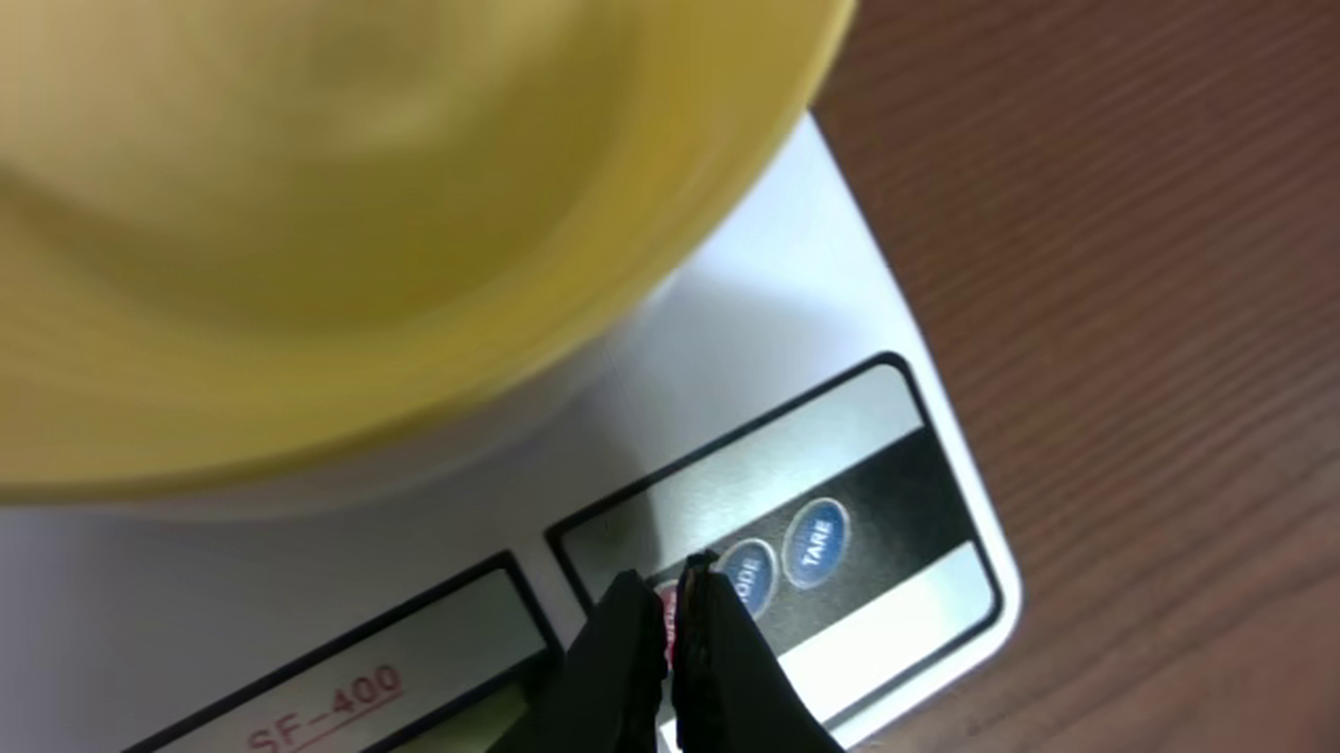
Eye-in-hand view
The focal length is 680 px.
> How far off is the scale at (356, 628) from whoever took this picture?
10.0 cm
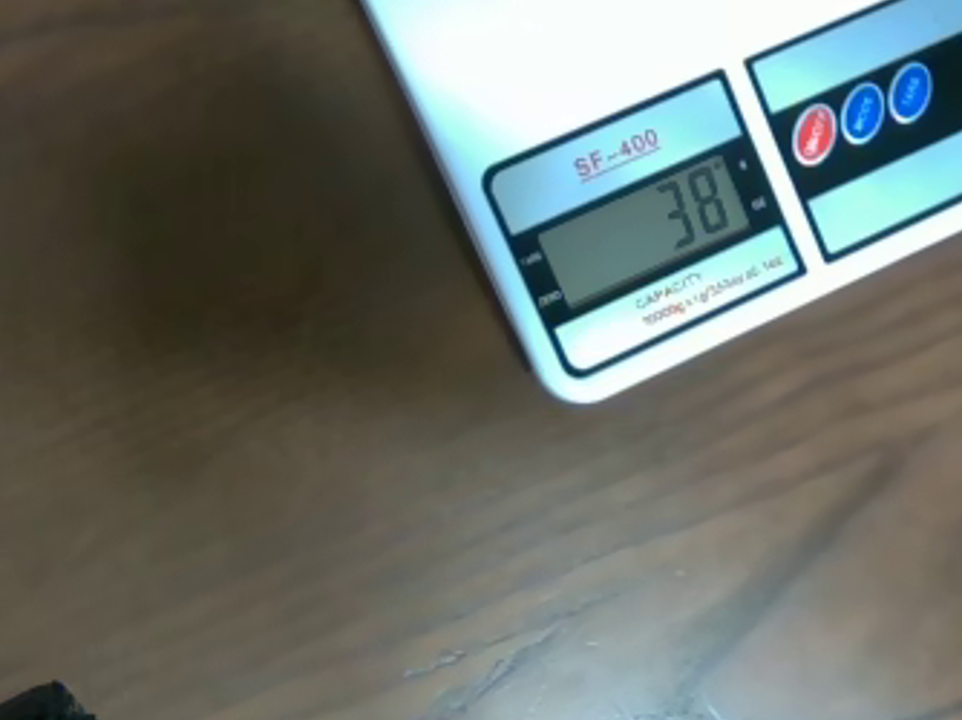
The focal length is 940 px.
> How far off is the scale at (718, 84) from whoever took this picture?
23.3 cm
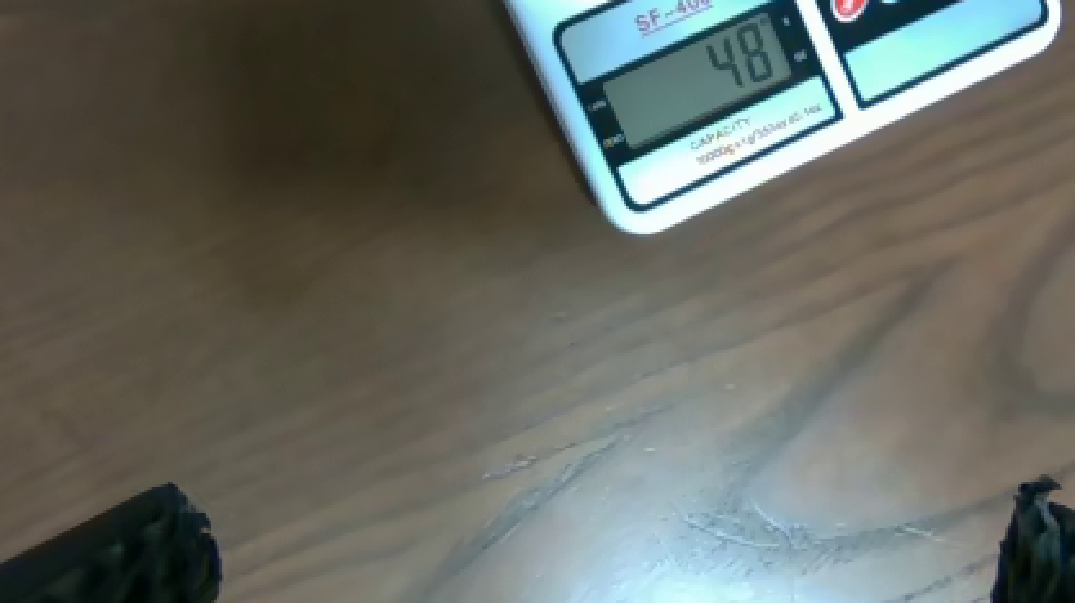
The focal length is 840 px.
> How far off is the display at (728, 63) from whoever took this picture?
23.1 cm
